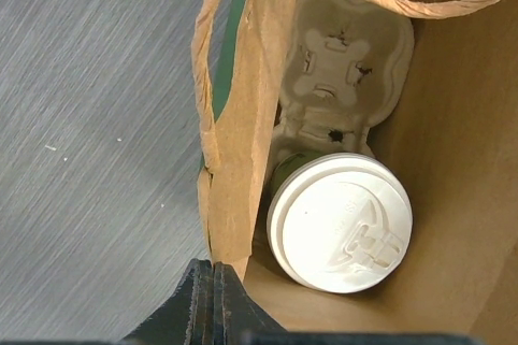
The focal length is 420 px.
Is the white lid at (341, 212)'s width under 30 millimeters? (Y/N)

N

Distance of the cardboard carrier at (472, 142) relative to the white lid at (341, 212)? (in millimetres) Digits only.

78

